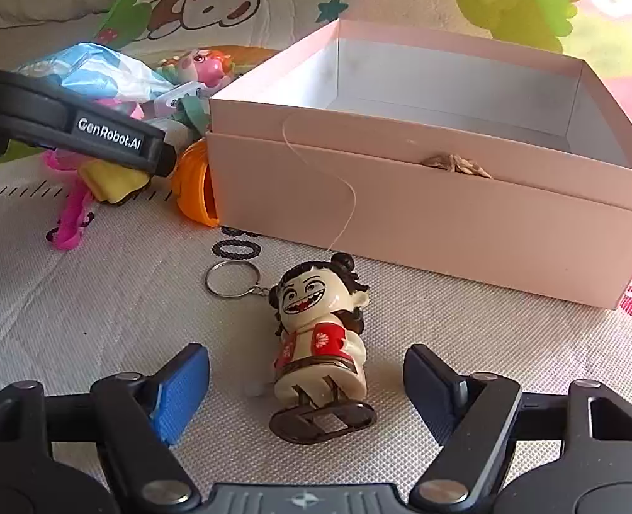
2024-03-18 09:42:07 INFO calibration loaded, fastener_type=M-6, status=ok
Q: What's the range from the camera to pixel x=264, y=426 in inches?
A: approximately 5.8 inches
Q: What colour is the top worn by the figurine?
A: The figurine's top is red.
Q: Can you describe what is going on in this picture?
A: A small figurine keychain with black hair buns and a wide grin sits on a pale textured surface between two gripper jaws. Behind it is an open, pale pink box, with a pile of colourful toys and a shiny blue and white packet to the left. Cartoon pictures are printed on the surface in the background.
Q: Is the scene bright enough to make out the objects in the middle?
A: Yes, the scene is well lit and the objects in the middle are easy to make out.
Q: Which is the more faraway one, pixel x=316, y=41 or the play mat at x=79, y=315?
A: pixel x=316, y=41
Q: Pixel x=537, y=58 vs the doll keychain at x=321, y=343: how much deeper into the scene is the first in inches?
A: approximately 6.5 inches
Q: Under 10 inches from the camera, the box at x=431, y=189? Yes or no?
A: yes
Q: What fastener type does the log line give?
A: M-6
